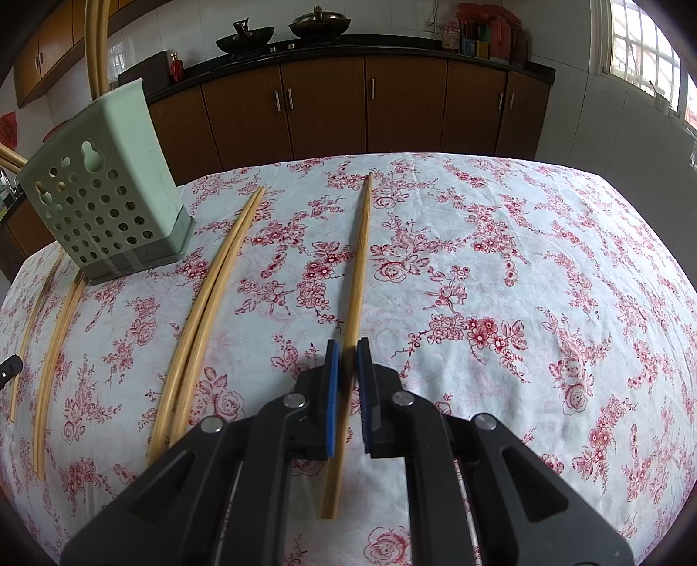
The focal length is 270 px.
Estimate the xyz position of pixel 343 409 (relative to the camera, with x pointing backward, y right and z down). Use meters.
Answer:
(-0.113, -0.002, 0.057)

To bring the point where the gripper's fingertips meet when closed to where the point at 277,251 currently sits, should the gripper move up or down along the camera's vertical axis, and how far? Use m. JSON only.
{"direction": "up", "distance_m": 0.059}

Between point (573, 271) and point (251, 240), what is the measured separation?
0.260 metres

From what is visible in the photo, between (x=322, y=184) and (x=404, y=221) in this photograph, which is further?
(x=322, y=184)

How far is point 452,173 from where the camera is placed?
0.832 ft

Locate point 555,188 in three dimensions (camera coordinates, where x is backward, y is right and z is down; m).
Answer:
(-0.251, 0.267, -0.123)

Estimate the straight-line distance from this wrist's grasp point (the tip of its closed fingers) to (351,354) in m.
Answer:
0.003

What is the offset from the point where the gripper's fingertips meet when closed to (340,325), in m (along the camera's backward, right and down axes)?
(-0.014, -0.005, -0.015)

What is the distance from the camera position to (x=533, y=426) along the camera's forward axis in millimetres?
96

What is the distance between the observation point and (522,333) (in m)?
0.131

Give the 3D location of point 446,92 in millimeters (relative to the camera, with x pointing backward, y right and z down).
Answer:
(-1026, 497, -964)

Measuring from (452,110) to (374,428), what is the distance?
4.935ft

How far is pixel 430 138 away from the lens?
1235 mm

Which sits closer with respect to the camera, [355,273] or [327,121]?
[355,273]

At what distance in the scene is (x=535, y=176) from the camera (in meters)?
0.266

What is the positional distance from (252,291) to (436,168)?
228 mm

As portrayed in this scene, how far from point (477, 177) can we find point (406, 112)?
1143mm

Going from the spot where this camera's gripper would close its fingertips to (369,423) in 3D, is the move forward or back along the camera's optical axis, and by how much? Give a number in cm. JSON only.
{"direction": "back", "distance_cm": 5.5}

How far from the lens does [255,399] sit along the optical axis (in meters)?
0.116

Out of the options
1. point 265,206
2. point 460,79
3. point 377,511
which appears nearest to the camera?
point 377,511

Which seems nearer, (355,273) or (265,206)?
(355,273)

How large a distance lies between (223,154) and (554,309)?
1.420m

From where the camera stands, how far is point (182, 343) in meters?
0.130

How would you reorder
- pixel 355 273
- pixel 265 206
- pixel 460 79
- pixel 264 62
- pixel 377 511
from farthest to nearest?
pixel 460 79 → pixel 264 62 → pixel 265 206 → pixel 355 273 → pixel 377 511

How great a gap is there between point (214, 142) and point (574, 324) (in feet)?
4.707

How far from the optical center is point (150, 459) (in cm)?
8.5

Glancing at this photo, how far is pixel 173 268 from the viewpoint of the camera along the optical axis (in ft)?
0.587
